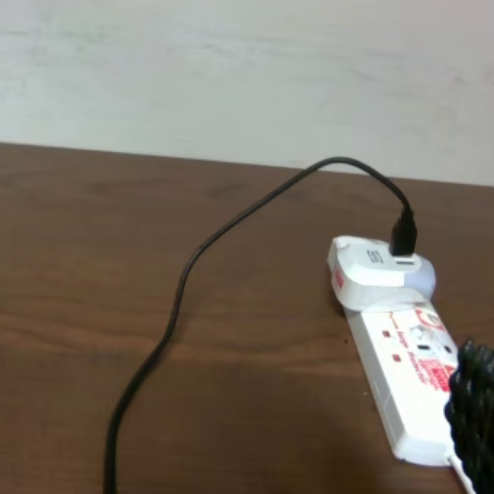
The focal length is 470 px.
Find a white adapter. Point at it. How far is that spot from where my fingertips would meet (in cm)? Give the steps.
Where the fingertips would meet: pixel (207, 405), depth ~ 9.5 cm
White adapter: pixel (381, 283), depth ~ 32.4 cm
Ahead = object depth - fingertip depth = 32.4 - 9.5 = 22.9 cm
Right of the fingertips ~ 12.0 cm
Down from the fingertips ~ 0.0 cm
Straight-line distance = sqrt(ahead**2 + right**2 + down**2) = sqrt(22.9**2 + 12.0**2 + 0.0**2) = 25.9 cm
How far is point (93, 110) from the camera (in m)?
0.589
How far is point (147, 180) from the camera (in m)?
0.551
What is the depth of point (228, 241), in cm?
45.0
